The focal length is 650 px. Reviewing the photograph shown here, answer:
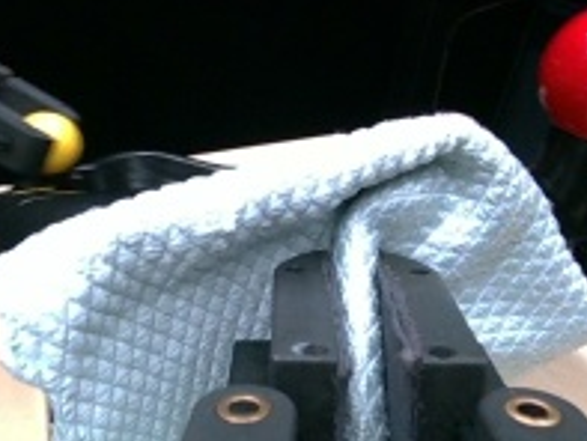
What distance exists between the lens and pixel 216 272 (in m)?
0.108

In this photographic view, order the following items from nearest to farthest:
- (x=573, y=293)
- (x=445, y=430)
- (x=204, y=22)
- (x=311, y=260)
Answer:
(x=445, y=430) → (x=311, y=260) → (x=573, y=293) → (x=204, y=22)

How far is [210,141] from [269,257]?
3.941ft

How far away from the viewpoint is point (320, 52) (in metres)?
1.347

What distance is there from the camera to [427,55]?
1438 millimetres

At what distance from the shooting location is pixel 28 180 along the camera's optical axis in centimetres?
31.9

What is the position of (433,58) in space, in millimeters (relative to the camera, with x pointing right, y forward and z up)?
(306, 1444, 354)

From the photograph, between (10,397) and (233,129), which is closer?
(10,397)

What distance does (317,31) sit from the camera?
1317mm

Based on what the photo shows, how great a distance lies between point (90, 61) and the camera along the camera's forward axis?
1084mm

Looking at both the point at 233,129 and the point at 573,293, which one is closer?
the point at 573,293

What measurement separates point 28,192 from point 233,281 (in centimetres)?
24.2

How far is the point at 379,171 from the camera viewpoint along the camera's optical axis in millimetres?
105

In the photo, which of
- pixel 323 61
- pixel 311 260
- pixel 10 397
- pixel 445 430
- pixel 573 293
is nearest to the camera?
pixel 445 430

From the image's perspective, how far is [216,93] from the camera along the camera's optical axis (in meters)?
1.250

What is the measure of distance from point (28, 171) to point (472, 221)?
10.00 inches

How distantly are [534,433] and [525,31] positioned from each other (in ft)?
4.697

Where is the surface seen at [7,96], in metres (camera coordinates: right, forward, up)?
(-0.148, 0.337, 0.064)

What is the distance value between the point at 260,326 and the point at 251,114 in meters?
1.231

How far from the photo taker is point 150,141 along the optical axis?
1.217 metres

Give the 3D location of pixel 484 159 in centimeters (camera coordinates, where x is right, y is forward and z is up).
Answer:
(3.3, 11.3, 1.0)

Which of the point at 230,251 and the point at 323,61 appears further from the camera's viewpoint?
the point at 323,61

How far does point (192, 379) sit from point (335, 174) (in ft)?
0.145
